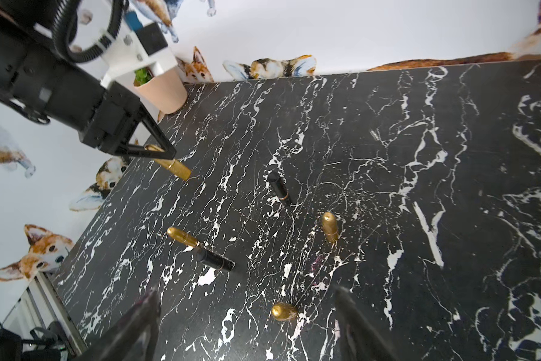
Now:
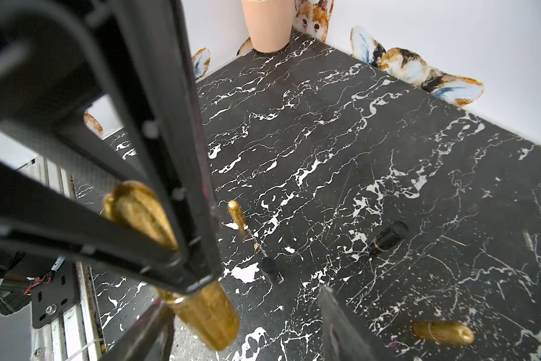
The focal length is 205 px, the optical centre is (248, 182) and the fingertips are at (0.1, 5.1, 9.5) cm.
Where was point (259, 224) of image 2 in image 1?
[206, 235]
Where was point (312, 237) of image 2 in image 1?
[245, 220]
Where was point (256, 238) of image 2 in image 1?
[207, 246]
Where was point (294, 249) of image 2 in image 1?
[236, 236]
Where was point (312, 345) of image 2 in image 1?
[268, 296]
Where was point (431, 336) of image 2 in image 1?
[335, 236]
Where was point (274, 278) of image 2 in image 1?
[227, 266]
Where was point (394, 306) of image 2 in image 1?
[311, 232]
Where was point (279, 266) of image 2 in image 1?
[229, 256]
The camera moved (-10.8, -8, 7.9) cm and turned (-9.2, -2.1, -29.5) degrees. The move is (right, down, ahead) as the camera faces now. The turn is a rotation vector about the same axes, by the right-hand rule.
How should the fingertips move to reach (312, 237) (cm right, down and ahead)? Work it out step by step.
Same point in image 1: (245, 220)
Lens distortion: small
Without the rotation = (245, 220) rotated by (9.2, 2.1, 29.5) degrees = (242, 184)
Disparity in x = 242 - 312 = -70 px
Pixels from centre = 242 - 248 = -6 px
Depth = (focal length · move right - pixels from centre · move ahead) / disparity = (205 · (-10.8) - (-6) · 7.9) / (-70) = (-2214 - (-47.4)) / (-70) = -2166.6 / (-70) = 31.0 cm
Right of the camera ≈ 9.7 cm
Down from the camera ≈ 7.8 cm
From the fingertips = (right, down, depth) - fingertips = (9.7, 7.8, 31.0) - (0.1, 5.1, 9.5) = (9.6, 2.7, 21.5) cm
Between the fingers? no
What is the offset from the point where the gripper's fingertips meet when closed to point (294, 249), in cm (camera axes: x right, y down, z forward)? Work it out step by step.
Same point in image 1: (236, 236)
Lens distortion: small
Without the rotation = (236, 236) rotated by (9.2, 2.1, 29.5) degrees = (227, 193)
Disparity in x = 227 - 294 = -67 px
Pixels from centre = 227 - 248 = -21 px
Depth = (focal length · move right - pixels from centre · move ahead) / disparity = (205 · (-10.8) - (-21) · 7.9) / (-67) = (-2214 - (-165.9)) / (-67) = -2048.1 / (-67) = 30.6 cm
Right of the camera ≈ 6.9 cm
Down from the camera ≈ 9.4 cm
From the fingertips = (right, down, depth) - fingertips = (6.9, 9.4, 30.6) - (0.1, 5.1, 9.5) = (6.8, 4.3, 21.1) cm
Between the fingers? no
